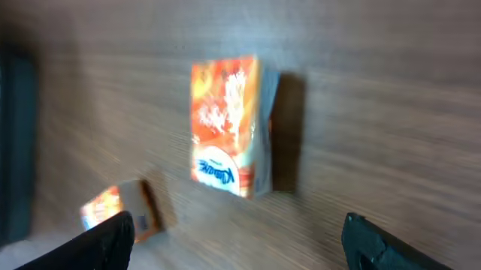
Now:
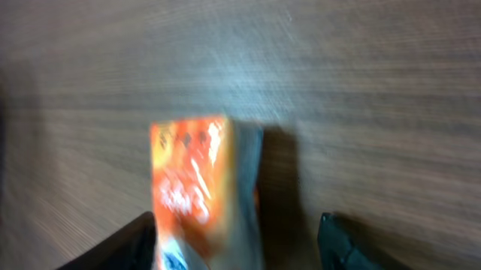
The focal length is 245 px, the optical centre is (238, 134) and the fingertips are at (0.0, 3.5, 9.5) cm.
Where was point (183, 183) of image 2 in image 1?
[218, 106]
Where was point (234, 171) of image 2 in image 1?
[258, 97]
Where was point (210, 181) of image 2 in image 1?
[241, 103]
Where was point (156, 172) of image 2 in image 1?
[195, 101]
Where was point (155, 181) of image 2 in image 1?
[194, 108]
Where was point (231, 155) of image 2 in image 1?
[258, 85]
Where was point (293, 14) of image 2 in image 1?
out of view
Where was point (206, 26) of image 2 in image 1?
out of view
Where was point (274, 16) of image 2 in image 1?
out of view
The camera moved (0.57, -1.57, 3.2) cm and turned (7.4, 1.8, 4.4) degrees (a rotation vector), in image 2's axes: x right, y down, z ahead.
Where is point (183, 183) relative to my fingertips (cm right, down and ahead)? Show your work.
In image 1: (218, 106)
Lens distortion: small
With the camera's turn undone = (218, 106) rotated by (-7.4, -1.8, -4.4) degrees = (209, 140)
Parallax in y = 140 − 183 = -43 px
Pixels from centre = 140 − 134 = 6 px
Depth = (focal length × move down − pixels from centre × move ahead) / parallax = (245 × (-1.57) − 6 × 3.2) / (-43) = (-384.65 − 19.2) / (-43) = -403.85 / (-43) = 9.4 cm
Right of the camera = (x − centre x) × depth / focal length = (183 − 238) × 9.4 / 245 = -2.1 cm
Down from the camera = (y − centre y) × depth / focal length = (183 − 134) × 9.4 / 245 = 1.9 cm
From the fingertips = (right, down, depth) − fingertips = (-2.1, 1.9, 9.4) − (0.0, 3.5, 9.5) = (-2.1, -1.6, -0.1) cm
Between the fingers? maybe
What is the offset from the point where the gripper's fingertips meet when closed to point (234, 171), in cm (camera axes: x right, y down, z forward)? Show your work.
In image 1: (258, 97)
Lens distortion: small
With the camera's turn undone = (258, 97) rotated by (-7.4, -1.8, -4.4) degrees = (248, 128)
Parallax in y = 128 − 171 = -43 px
Pixels from centre = 128 − 134 = -6 px
Depth = (focal length × move down − pixels from centre × move ahead) / parallax = (245 × (-1.57) − (-6) × 3.2) / (-43) = (-384.65 − (-19.2)) / (-43) = -365.45 / (-43) = 8.5 cm
Right of the camera = (x − centre x) × depth / focal length = (234 − 238) × 8.5 / 245 = -0.1 cm
Down from the camera = (y − centre y) × depth / focal length = (171 − 134) × 8.5 / 245 = 1.3 cm
From the fingertips = (right, down, depth) − fingertips = (-0.1, 1.3, 8.5) − (0.0, 3.5, 9.5) = (-0.1, -2.2, -1.0) cm
Between the fingers? no
